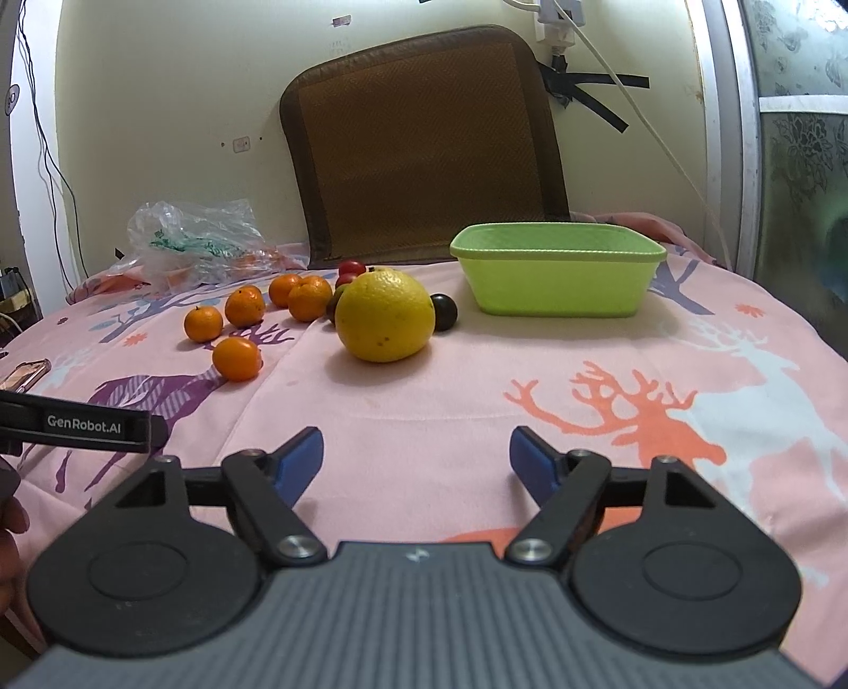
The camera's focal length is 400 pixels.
At which pixel can you see the green plastic tub, and how far away, in inches? Answer in JSON.
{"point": [556, 270], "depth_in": 10.4}
Locate the brown woven mat with one point. Answer in JSON.
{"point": [424, 148]}
Point to the large yellow citrus. Answer in JSON.
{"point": [385, 315]}
